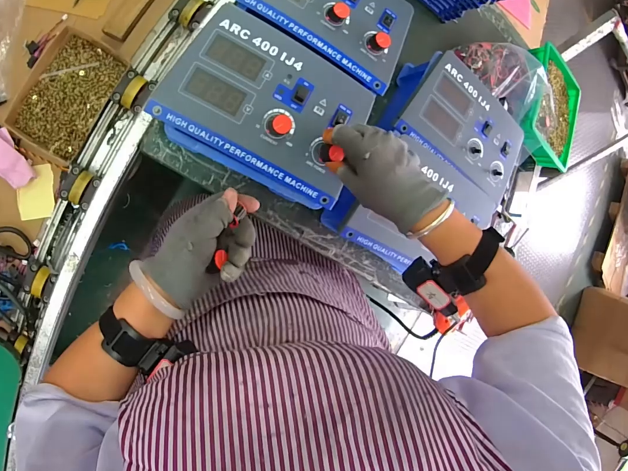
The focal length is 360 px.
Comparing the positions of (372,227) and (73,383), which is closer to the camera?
(73,383)

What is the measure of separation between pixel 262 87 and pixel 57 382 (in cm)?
35.8

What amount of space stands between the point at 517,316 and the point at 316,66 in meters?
0.332

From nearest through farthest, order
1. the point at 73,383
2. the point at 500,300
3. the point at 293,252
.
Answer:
the point at 73,383
the point at 500,300
the point at 293,252

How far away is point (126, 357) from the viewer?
28.0 centimetres

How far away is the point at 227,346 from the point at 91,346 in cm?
12.9

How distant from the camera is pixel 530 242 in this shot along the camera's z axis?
2.029m

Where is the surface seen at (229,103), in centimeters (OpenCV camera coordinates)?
(-8.5, -13.5, 34.6)

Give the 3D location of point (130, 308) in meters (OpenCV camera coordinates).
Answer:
(-0.160, 0.066, 0.283)

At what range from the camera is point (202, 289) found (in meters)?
0.316

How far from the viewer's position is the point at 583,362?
2786mm

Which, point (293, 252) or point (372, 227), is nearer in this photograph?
point (372, 227)

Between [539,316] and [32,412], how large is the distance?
46.5cm

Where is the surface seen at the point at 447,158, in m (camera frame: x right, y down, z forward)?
(0.185, -0.104, 0.465)

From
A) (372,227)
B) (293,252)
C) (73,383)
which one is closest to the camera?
(73,383)

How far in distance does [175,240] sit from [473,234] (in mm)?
271

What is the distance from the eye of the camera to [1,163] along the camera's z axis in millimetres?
370

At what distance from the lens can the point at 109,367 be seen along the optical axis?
26.3 centimetres

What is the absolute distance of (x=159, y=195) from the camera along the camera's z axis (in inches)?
45.26

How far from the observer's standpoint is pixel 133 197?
1093 millimetres

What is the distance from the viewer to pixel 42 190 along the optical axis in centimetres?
42.4

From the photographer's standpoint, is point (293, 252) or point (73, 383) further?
point (293, 252)

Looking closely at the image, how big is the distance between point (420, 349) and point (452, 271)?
5.096 feet
